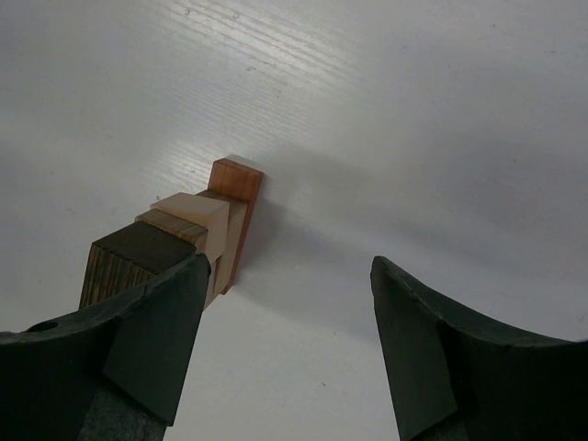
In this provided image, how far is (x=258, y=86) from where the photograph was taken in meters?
0.22

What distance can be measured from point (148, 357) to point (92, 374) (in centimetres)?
2.6

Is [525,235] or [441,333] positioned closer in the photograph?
[441,333]

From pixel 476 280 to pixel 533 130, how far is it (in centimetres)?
9.5

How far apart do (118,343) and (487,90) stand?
0.688 ft

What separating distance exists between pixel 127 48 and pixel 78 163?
3.56 inches

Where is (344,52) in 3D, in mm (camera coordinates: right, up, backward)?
(24, 95, -205)

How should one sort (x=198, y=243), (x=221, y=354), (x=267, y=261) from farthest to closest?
(x=221, y=354), (x=267, y=261), (x=198, y=243)

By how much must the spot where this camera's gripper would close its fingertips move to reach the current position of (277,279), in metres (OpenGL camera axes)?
(-0.011, -0.025, -0.105)

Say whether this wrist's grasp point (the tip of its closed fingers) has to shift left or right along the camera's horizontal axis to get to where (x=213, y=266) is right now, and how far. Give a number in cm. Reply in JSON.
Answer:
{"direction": "left", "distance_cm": 4.4}

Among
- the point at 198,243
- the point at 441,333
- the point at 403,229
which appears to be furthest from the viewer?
the point at 403,229

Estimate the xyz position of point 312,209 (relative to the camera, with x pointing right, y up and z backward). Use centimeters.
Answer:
(0.7, 0.6, -23.5)

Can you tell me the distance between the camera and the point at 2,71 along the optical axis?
249 mm

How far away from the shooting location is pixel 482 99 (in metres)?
0.20

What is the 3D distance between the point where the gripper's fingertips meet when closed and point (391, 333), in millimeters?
52

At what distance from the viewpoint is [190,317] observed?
12.8 centimetres

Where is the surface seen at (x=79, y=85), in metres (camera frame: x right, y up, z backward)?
(-0.150, 0.090, -0.242)

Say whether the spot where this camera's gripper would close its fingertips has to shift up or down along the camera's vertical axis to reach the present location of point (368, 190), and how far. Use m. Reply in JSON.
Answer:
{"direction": "up", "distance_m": 0.036}

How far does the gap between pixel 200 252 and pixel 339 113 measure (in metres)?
0.12

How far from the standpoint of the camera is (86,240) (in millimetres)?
277

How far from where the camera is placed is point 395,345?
110 millimetres

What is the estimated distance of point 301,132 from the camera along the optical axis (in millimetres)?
223

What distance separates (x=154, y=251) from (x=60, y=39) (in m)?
0.19

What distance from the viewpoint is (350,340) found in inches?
10.13

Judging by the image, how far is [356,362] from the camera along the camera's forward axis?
0.859 feet

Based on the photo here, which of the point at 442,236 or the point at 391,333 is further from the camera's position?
the point at 442,236

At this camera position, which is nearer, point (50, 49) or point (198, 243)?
point (198, 243)
